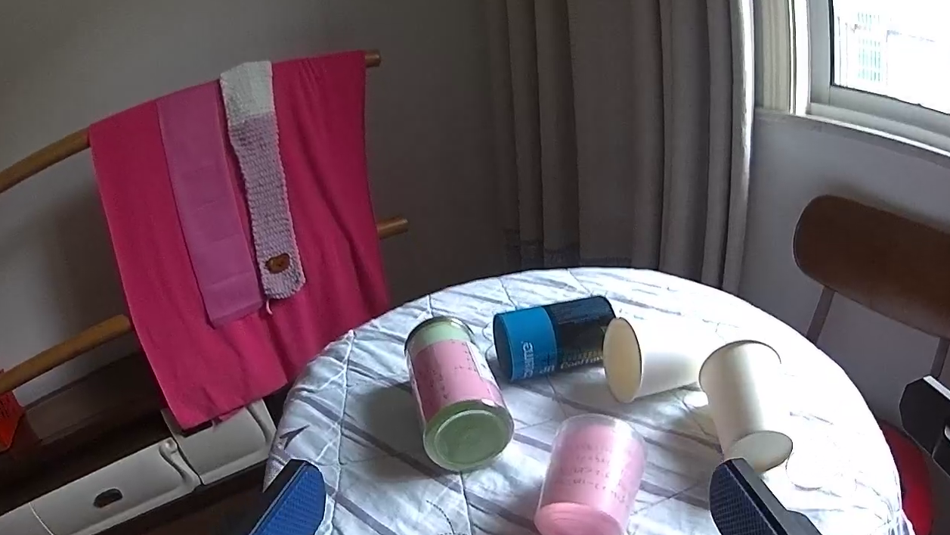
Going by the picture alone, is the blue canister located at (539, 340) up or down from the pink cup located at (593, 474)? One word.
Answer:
Up.
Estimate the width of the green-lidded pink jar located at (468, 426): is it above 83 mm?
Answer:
Nope.
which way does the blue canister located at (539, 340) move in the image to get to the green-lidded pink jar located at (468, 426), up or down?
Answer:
Down.
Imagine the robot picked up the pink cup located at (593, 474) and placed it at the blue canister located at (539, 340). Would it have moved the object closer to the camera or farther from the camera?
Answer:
Farther.
